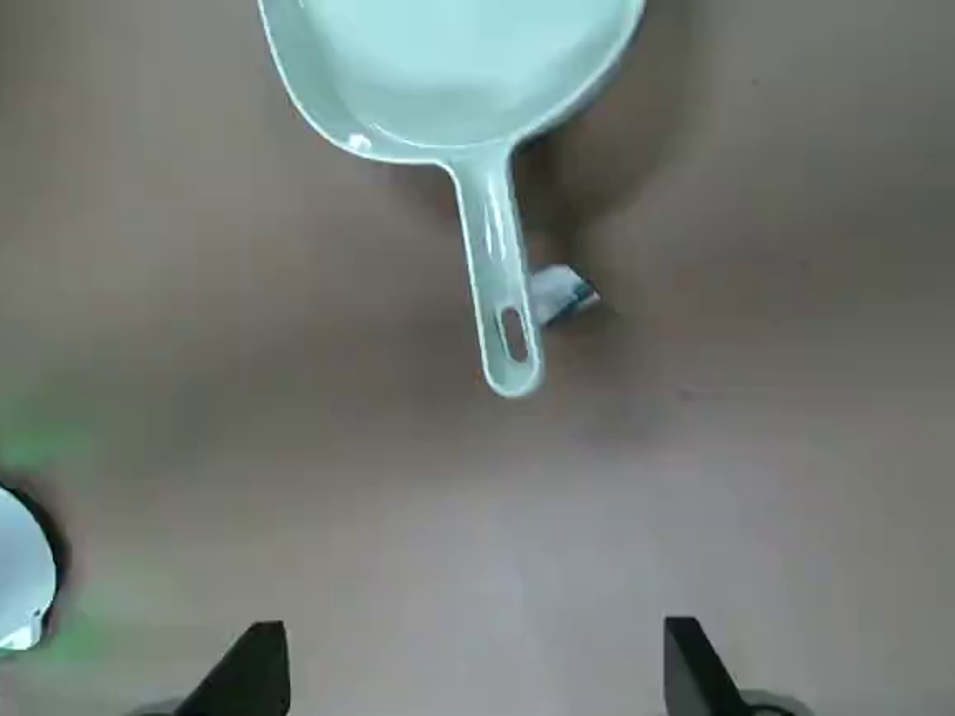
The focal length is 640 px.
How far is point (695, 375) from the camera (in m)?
0.387
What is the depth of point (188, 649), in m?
0.541
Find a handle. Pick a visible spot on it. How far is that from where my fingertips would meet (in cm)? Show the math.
Where the fingertips would meet: pixel (481, 622), depth ≈ 15.6 cm
Handle: pixel (512, 362), depth ≈ 33.2 cm
Ahead = object depth - fingertip depth = 33.2 - 15.6 = 17.6 cm
Right of the fingertips ≈ 0.6 cm
Down from the fingertips ≈ -7.4 cm
Straight-line distance = √(ahead² + right² + down²) = √(17.6² + 0.6² + (-7.4)²) = 19.1 cm
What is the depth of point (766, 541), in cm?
40.0
